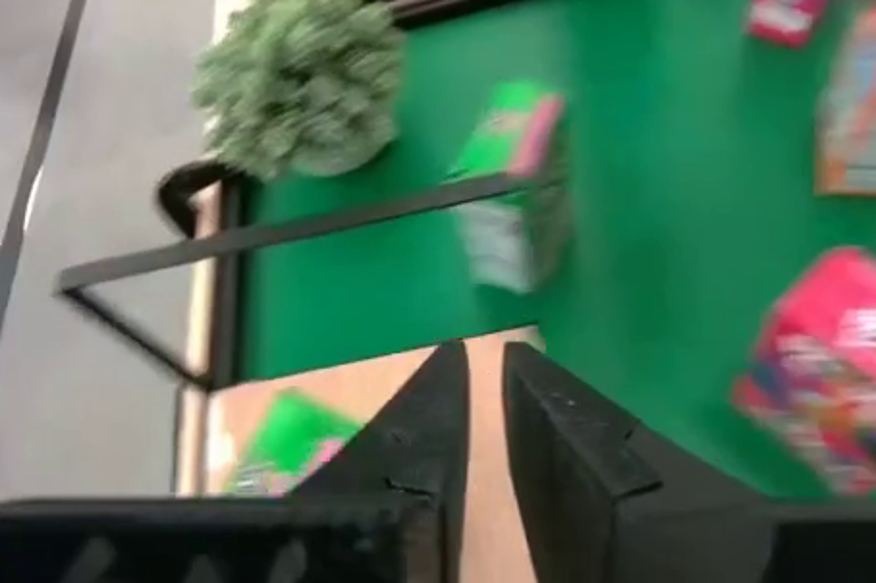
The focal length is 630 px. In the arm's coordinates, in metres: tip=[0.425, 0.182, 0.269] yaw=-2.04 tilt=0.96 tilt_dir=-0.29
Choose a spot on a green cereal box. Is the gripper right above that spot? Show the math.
Green cereal box: pixel (514, 224)
Where the gripper would land: (580, 572)
Error right in the picture ≈ -0.008 m
Error up in the picture ≈ 0.156 m
Picture right, in the arm's axes = (cos(yaw), sin(yaw)) = (cos(-2.04), sin(-2.04)) = (-0.452, -0.892)
Picture up, in the arm's axes = (-sin(yaw), cos(yaw)) = (0.892, -0.452)
Move = error right × picture right + error up × picture up = -0.008 × (-0.452, -0.892) + 0.156 × (0.892, -0.452) = (0.143, -0.063) m
Goal = tip + move = (0.425, 0.182) + (0.143, -0.063) = (0.568, 0.119) m
Length of the move = √(0.143² + (-0.063)²) = 0.156 m
Lined up (within 0.02 m)? 0.156 ≥ 0.02, so no
